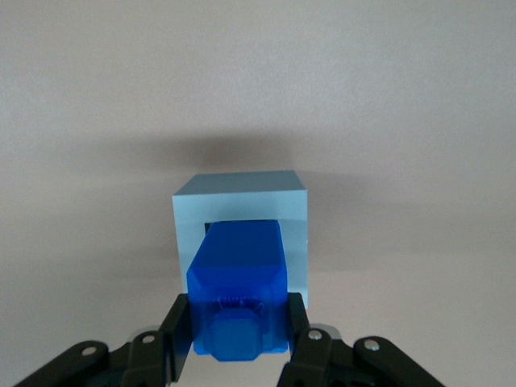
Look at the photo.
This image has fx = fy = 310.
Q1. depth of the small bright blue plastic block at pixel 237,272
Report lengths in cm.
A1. 14.0 cm

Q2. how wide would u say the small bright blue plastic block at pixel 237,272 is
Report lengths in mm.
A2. 44 mm

